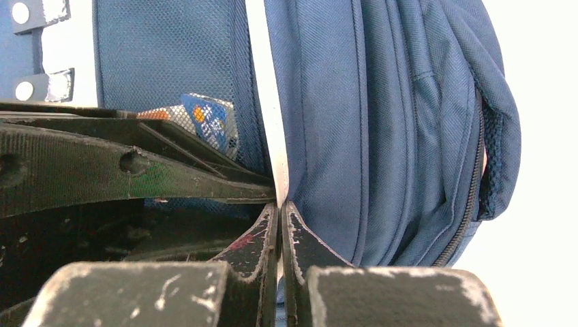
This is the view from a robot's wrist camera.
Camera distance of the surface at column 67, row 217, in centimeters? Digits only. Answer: 10.6
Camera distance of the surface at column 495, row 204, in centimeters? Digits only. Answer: 16.7
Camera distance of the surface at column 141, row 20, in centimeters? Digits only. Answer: 16.5
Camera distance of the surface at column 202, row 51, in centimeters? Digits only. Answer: 16.0
